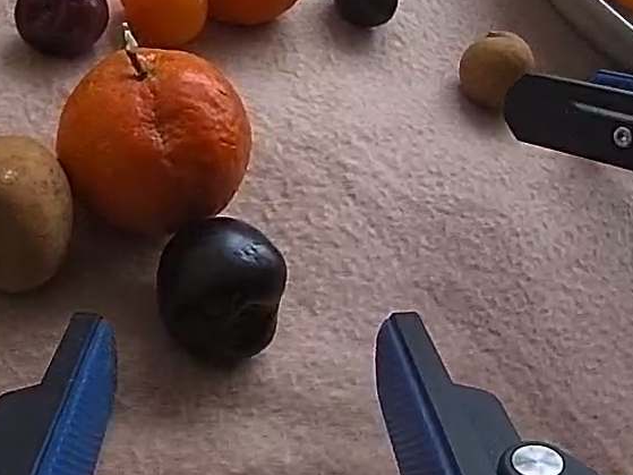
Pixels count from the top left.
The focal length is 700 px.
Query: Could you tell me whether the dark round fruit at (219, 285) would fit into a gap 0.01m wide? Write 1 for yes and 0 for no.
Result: 0
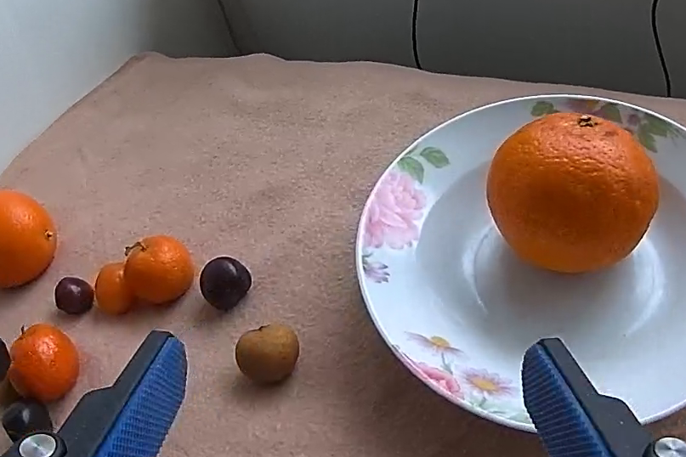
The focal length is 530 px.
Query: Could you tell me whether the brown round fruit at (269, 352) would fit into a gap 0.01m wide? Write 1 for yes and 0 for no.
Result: 0
